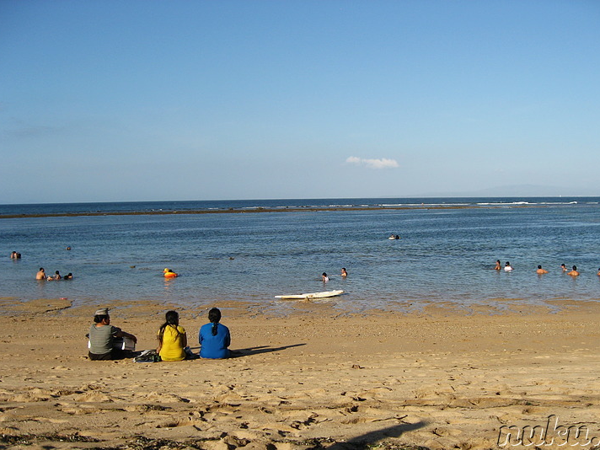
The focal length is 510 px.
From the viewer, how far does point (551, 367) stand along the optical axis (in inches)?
334

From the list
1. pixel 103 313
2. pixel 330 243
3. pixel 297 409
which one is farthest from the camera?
pixel 330 243

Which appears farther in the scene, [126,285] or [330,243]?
[330,243]

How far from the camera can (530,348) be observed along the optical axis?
35.3 feet

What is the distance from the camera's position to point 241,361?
975 cm

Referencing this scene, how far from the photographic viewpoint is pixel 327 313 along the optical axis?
16592mm

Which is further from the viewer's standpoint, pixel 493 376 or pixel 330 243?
pixel 330 243

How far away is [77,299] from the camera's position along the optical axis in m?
19.7

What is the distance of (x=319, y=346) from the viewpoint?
37.7ft

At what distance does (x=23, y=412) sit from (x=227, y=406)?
2.28 metres

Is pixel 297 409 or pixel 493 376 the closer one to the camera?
pixel 297 409

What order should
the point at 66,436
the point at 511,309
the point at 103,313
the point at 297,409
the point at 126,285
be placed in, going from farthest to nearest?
the point at 126,285 → the point at 511,309 → the point at 103,313 → the point at 297,409 → the point at 66,436

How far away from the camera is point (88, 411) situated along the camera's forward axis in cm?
602

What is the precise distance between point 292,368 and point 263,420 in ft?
11.2

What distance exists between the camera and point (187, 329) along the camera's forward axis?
1401 cm

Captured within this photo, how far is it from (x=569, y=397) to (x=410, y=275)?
57.9 feet

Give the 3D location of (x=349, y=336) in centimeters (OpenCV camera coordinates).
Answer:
(122, 276, 1266)

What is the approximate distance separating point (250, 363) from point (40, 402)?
392 centimetres

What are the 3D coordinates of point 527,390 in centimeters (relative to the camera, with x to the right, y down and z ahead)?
(309, 224, 687)

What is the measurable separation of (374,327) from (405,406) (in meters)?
7.81

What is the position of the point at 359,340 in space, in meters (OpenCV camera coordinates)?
(1.41, 2.74, 12.10)

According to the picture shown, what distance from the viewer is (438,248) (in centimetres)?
3664

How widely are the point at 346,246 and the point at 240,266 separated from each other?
13150 mm
